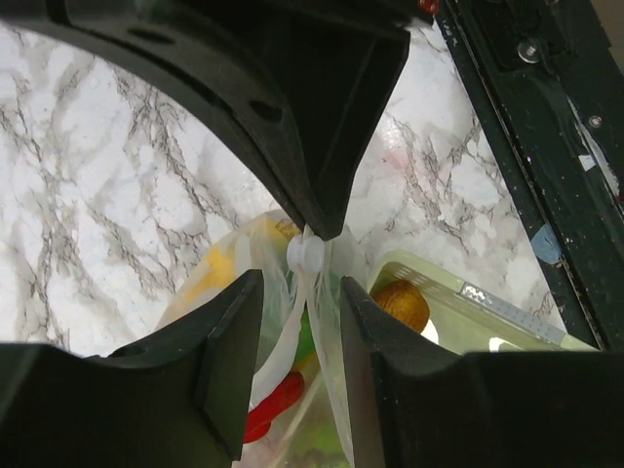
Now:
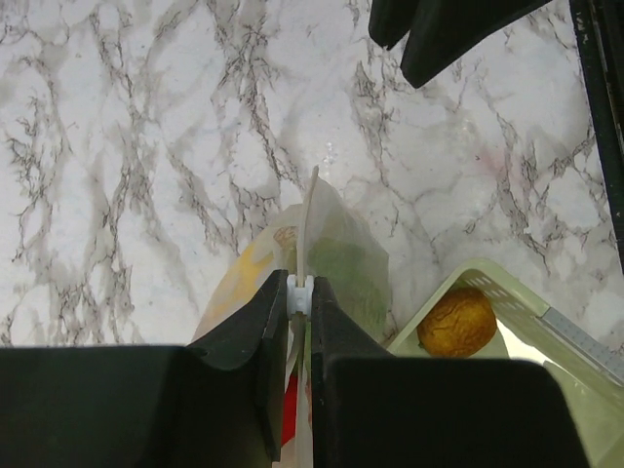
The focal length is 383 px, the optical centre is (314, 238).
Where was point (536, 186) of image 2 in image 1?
[440, 176]
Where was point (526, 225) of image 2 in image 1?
[439, 213]
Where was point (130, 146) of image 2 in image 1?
[47, 210]
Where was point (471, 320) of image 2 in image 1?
[404, 310]
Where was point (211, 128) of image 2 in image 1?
[128, 177]
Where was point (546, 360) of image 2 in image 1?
[482, 332]
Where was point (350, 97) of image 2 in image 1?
hidden
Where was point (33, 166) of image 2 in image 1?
out of view
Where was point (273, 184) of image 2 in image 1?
[199, 220]
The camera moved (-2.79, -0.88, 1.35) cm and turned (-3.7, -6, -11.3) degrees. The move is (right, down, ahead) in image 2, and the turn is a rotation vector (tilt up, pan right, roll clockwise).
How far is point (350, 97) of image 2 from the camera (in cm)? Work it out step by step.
Same point in image 1: hidden, so can't triangulate
Depth by eye ≈ 39.2 cm
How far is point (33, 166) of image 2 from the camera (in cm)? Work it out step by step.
Same point in image 1: out of view, so can't triangulate
Depth by eye ≈ 44.5 cm
